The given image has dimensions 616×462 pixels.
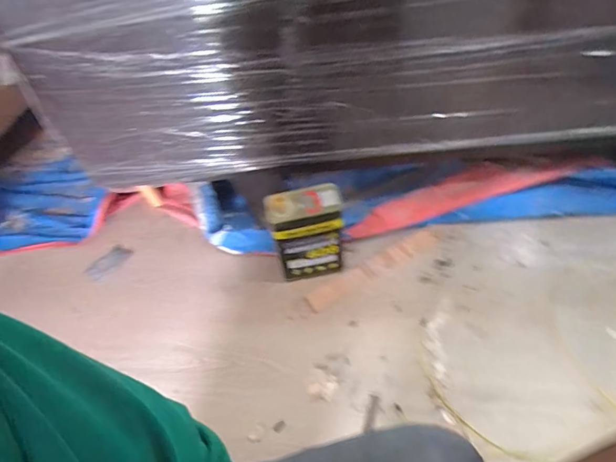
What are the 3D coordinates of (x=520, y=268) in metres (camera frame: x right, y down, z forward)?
(0.532, 0.094, 1.045)

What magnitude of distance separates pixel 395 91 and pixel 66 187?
3.905 ft

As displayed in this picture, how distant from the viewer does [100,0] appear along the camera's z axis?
2.766 ft

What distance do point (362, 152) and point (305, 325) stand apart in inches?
18.48

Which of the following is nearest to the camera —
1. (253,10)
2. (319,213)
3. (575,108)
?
(253,10)

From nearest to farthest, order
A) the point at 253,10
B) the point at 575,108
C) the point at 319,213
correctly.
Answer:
the point at 253,10, the point at 319,213, the point at 575,108

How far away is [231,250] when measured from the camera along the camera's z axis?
1183 mm

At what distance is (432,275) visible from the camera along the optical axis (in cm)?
107.6

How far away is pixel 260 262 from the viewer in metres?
1.157

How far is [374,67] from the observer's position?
937mm

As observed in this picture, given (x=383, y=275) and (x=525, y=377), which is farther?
(x=383, y=275)

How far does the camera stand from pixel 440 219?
1.155 m

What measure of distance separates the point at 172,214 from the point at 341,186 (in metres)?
0.539

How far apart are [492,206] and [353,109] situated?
0.487 metres

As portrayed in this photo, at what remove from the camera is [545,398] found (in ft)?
2.954

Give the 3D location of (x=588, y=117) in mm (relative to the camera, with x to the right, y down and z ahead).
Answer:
(719, -291, 1067)

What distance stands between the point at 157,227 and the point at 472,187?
0.952 meters

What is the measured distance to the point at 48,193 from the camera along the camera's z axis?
1.526 metres

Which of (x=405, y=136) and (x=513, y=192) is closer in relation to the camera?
(x=405, y=136)

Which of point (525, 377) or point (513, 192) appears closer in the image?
point (525, 377)

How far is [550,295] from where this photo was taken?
1.001m

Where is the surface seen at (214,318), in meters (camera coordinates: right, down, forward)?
(-0.247, 0.232, 1.101)

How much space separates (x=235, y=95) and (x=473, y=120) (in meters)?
0.577
